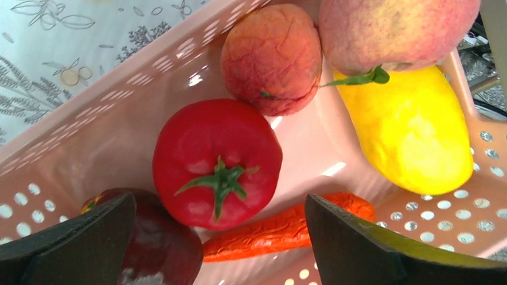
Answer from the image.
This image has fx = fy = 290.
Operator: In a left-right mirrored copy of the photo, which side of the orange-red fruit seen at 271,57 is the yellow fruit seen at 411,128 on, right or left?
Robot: Left.
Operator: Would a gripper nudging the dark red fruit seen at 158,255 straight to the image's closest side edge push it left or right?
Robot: Left.
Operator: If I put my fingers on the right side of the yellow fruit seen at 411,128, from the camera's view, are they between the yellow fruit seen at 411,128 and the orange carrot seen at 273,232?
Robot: No.
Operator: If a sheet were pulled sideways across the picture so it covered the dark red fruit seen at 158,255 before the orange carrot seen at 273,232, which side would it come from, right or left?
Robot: Left.
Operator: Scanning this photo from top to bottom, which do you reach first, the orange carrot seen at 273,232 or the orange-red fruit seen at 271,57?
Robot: The orange-red fruit.
